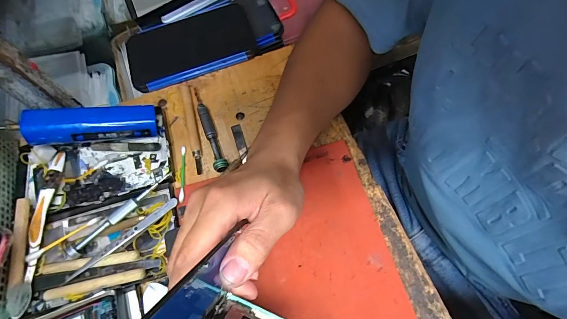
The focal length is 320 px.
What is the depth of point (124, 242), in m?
0.33
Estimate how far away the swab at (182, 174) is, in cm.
36.5
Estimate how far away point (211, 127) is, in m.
0.38
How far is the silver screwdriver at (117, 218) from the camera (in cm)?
34.2
